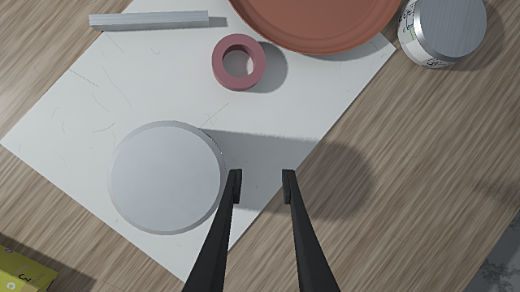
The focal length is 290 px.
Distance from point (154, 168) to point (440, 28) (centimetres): 30.3 centimeters
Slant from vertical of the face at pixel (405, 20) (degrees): 0°
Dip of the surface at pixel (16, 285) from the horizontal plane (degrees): 0°
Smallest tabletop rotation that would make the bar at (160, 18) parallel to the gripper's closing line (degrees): 6°
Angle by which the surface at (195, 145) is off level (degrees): 0°
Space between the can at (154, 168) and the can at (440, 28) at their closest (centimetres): 22.8 centimeters
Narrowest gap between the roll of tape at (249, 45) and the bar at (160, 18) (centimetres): 2.2 centimeters
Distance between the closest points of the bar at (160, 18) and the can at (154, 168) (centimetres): 9.8 centimeters
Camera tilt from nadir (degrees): 9°
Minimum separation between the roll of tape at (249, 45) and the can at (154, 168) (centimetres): 4.9 centimeters
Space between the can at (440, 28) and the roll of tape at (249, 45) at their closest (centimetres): 15.4 centimeters
